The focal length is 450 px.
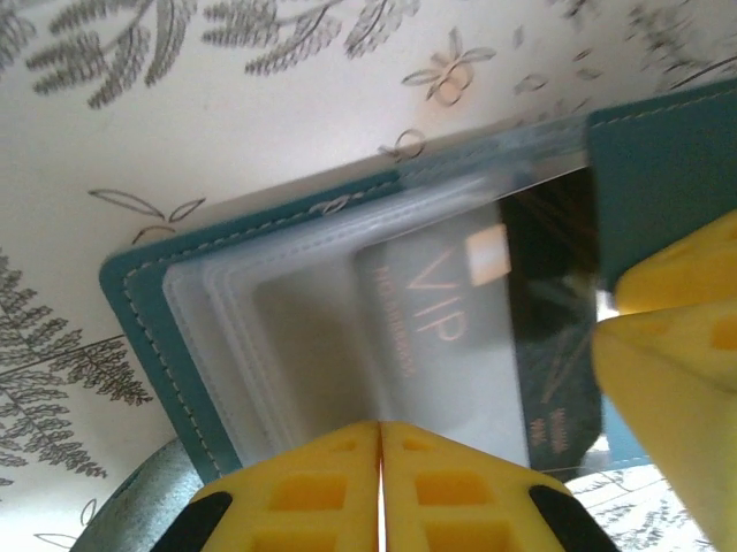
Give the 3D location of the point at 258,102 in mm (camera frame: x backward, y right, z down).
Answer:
(-79, -20, -31)

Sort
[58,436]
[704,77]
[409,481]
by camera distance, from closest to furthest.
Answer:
[409,481] < [58,436] < [704,77]

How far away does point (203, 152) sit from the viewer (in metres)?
0.079

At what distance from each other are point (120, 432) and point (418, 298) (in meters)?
0.067

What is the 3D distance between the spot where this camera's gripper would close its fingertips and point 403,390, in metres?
0.011

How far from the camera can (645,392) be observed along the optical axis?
0.076 meters

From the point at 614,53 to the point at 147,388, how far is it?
123 millimetres

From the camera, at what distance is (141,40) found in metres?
0.071

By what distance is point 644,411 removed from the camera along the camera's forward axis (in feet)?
0.256

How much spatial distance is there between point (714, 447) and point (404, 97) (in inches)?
3.00

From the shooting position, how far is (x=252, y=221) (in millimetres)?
84

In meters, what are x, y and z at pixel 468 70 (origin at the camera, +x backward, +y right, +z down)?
(-0.089, 0.019, -0.041)

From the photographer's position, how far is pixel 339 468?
2.78 inches

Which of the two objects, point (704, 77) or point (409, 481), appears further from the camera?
point (704, 77)

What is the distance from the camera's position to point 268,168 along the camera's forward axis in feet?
0.274

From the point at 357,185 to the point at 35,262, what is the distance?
5.9 cm

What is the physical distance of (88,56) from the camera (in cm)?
7.0

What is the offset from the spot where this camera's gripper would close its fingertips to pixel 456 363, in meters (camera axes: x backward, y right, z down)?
(-0.005, 0.017, -0.015)

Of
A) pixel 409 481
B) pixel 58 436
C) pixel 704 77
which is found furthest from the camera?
pixel 704 77

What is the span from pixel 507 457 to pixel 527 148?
75 mm

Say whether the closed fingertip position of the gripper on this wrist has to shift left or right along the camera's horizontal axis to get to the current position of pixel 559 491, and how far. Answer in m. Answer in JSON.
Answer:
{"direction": "right", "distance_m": 0.024}

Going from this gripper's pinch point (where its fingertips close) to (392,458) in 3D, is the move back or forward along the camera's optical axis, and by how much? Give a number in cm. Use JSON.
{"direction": "back", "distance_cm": 2.1}

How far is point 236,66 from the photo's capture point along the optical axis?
76 mm

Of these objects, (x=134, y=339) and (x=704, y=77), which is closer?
(x=134, y=339)

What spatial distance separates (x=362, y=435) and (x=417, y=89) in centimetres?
6.7

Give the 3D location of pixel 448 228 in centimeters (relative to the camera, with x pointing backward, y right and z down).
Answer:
(-8.8, 1.5, -0.9)
